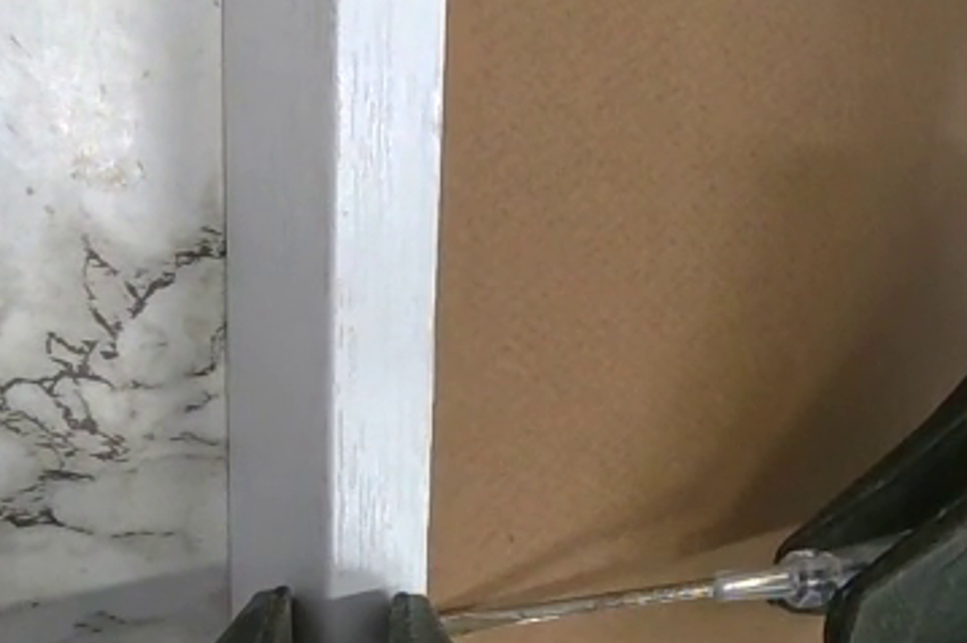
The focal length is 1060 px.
How far should the end effector advance along its axis to be level with the screwdriver (centimeters)? Format: JSON
=> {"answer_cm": 2.7}
How far should the end effector advance along its axis to be level with the brown board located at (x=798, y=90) (centimeters)? Format: JSON
=> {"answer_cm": 10.9}
Which way should I jog the tool to line it up with the brown board, left or right? Format: JSON
=> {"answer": "right"}
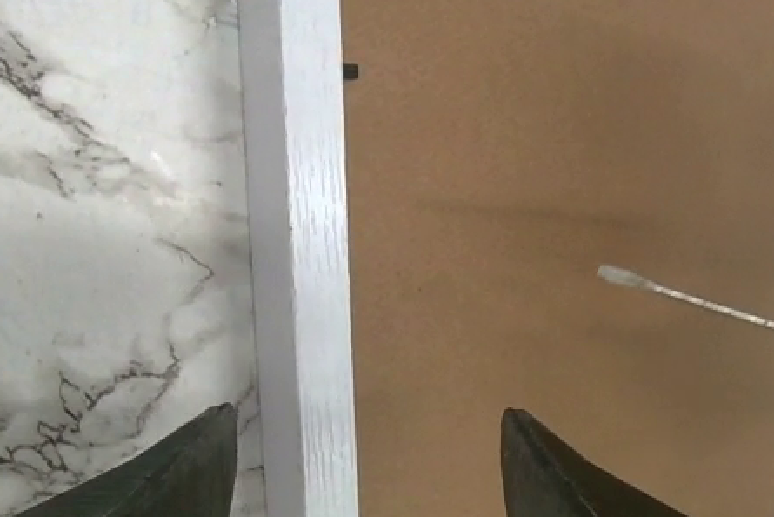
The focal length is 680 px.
How far should the end effector advance along its axis to be level with the brown backing (centimeters)? Format: JSON
=> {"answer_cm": 15.0}
Which way should I jog the tool to line it up with the brown backing, left or right? Format: JSON
=> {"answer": "right"}
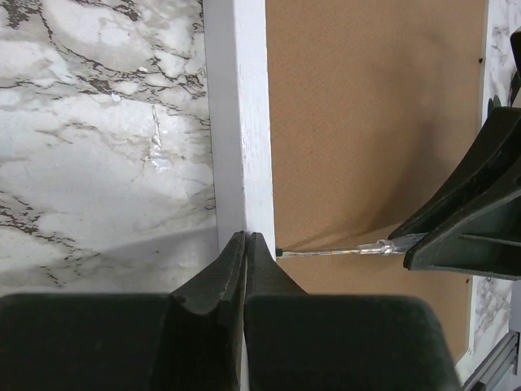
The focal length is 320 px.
How far should the end effector advance along its axis to be level with the brown backing (centimeters)? Format: JSON
=> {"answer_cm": 13.2}
Which way should I jog the tool to line it up with the brown backing, left or right? Format: JSON
=> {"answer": "right"}
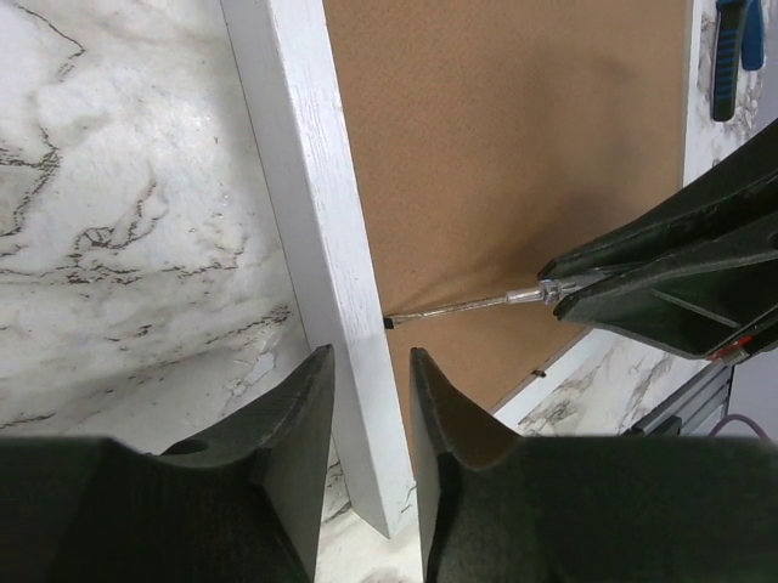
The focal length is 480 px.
How far should the end effector advance along its axis to be level with the brown board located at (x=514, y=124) (centimeters)? Format: JSON
=> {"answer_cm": 11.6}
Which way should I jog the tool to line it up with the brown board, left or right? Format: JSON
=> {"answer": "right"}
